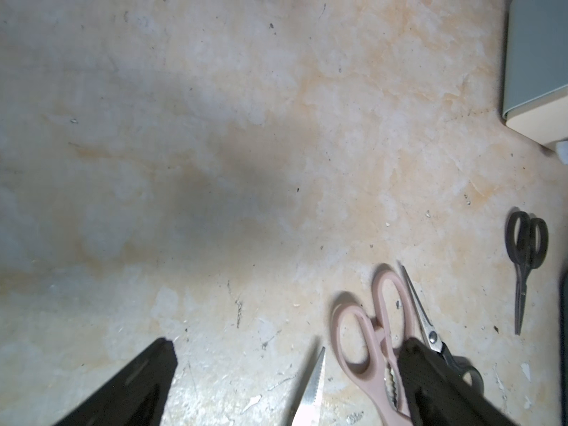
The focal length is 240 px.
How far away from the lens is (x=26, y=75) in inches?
5.36

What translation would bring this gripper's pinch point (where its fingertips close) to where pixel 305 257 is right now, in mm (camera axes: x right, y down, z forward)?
(11, -20, 78)

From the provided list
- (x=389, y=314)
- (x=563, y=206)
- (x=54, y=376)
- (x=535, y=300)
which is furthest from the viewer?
(x=563, y=206)

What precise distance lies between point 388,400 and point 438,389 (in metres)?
0.14

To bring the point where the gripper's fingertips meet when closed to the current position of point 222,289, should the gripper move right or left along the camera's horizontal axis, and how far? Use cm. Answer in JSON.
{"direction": "left", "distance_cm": 4.4}

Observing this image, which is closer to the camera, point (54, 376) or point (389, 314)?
point (54, 376)

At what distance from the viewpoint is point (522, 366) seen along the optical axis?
22.8cm

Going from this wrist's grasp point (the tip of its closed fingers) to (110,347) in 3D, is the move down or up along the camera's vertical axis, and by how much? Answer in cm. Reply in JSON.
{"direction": "down", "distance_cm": 2.0}

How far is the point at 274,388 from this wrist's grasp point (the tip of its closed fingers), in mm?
88

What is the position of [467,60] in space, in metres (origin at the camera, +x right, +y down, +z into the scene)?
(0.191, -0.149, 0.238)

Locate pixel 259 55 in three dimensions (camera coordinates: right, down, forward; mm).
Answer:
(-18, -107, 175)

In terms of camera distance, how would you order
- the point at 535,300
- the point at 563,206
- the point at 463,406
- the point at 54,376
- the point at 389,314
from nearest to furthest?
1. the point at 463,406
2. the point at 54,376
3. the point at 389,314
4. the point at 535,300
5. the point at 563,206

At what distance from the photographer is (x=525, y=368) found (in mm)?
229

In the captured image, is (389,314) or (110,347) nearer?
(110,347)

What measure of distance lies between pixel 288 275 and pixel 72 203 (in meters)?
0.13

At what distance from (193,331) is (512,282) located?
303mm

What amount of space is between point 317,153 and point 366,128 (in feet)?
0.17

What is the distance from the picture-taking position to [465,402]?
2.40 inches

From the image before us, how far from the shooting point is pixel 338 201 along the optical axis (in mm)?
184

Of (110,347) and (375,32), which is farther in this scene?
(375,32)

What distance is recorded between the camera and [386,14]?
0.21 m

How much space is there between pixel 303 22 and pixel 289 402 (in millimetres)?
262

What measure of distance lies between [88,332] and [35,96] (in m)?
0.12

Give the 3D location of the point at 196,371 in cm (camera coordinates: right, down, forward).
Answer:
(-5.3, 9.0, 14.7)

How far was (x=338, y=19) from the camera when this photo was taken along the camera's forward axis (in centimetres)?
19.7

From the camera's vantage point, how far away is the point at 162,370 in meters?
0.09

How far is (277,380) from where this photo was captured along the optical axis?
0.16 meters
